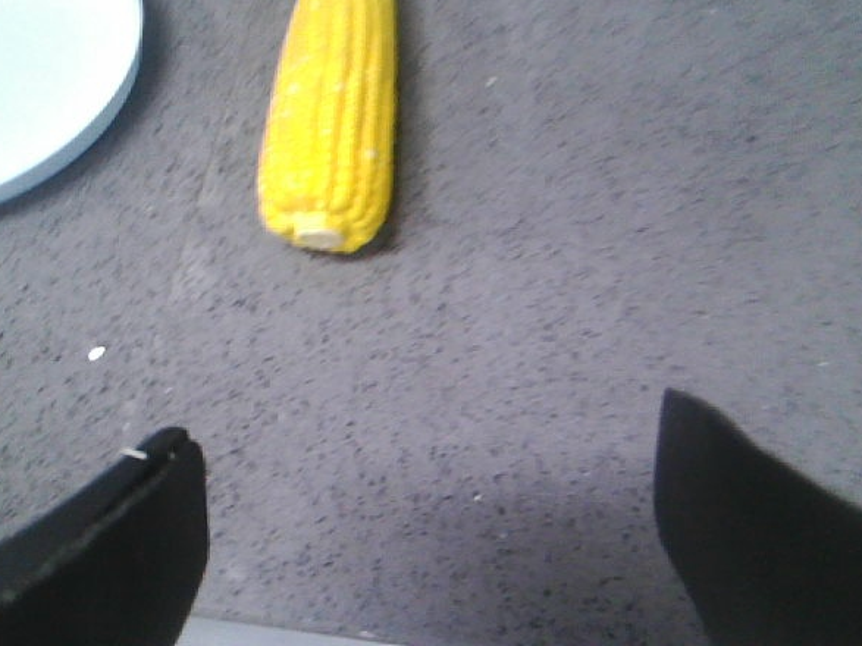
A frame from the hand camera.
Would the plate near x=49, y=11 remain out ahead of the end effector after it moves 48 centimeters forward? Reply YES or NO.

NO

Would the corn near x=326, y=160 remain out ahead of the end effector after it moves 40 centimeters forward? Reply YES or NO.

NO

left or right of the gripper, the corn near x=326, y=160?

left

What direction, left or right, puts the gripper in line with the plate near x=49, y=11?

left

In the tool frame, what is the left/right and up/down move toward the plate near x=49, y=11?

19.0 centimeters left, 6.7 centimeters up

